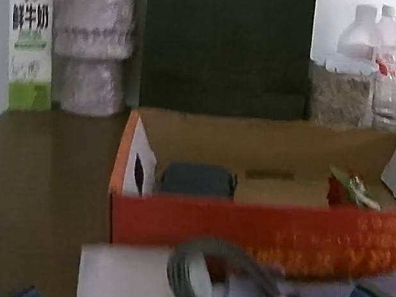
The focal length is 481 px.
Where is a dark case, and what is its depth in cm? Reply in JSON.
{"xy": [197, 180], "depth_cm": 47.5}
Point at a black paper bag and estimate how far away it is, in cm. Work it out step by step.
Location: (230, 22)
Edge pixels: (140, 10), (313, 24)
Apparent size = sqrt((313 - 140)^2 + (24 - 10)^2) = 174 px
Physical size: about 26.1 cm
Depth = focal length * physical size / apparent size = 481 * 26.1 / 174 = 72.2 cm
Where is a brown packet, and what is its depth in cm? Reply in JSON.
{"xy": [281, 185], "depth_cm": 55.7}
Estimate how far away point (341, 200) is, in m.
0.455
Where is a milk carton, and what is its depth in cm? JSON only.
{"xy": [32, 42], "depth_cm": 72.0}
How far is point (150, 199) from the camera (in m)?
0.330
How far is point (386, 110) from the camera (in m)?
0.757
